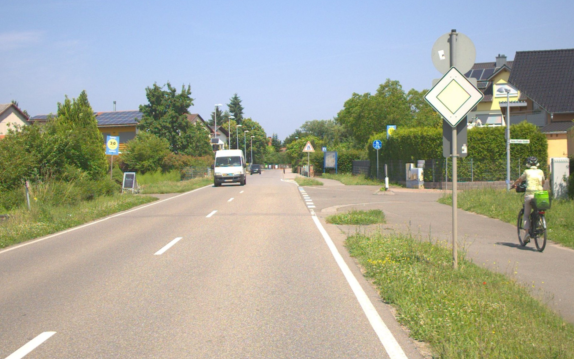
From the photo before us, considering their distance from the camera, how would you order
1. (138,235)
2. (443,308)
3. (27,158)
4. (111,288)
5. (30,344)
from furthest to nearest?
1. (27,158)
2. (138,235)
3. (111,288)
4. (443,308)
5. (30,344)

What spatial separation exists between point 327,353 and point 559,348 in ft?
6.67

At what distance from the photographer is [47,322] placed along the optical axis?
10034mm

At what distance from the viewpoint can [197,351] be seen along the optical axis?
8572 millimetres

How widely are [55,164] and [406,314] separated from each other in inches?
1102

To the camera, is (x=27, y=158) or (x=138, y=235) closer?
(x=138, y=235)

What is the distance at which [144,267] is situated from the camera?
1546cm

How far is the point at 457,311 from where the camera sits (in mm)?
10029

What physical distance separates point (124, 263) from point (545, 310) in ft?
23.0

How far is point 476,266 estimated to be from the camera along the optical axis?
51.8 ft

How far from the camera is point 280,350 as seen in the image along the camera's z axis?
8558 mm

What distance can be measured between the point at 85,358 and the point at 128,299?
3.55 meters

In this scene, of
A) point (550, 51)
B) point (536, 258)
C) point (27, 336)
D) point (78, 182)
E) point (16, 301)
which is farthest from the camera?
point (550, 51)

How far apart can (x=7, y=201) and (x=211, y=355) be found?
2382cm

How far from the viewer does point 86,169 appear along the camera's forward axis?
137 ft

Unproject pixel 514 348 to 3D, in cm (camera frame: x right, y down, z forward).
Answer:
(179, 132, 826)

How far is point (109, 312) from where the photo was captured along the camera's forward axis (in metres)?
10.8

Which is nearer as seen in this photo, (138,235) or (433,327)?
(433,327)

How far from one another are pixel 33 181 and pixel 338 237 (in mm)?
16245

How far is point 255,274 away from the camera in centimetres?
1448

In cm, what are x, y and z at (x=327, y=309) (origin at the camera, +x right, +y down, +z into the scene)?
(42, 135, 1095)

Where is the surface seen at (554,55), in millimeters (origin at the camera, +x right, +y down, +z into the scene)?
(16853, -7778, 65942)

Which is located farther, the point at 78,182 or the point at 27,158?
the point at 78,182
